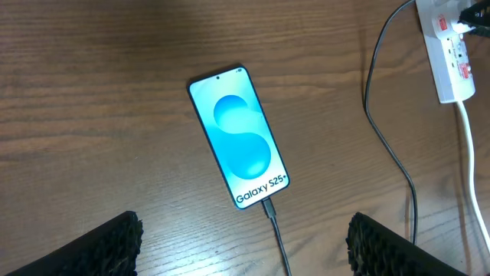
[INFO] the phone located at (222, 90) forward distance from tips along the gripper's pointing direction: 0.21 metres
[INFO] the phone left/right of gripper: left
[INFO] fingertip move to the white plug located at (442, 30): 0.29 metres to the right, 0.05 metres up, 0.33 metres forward
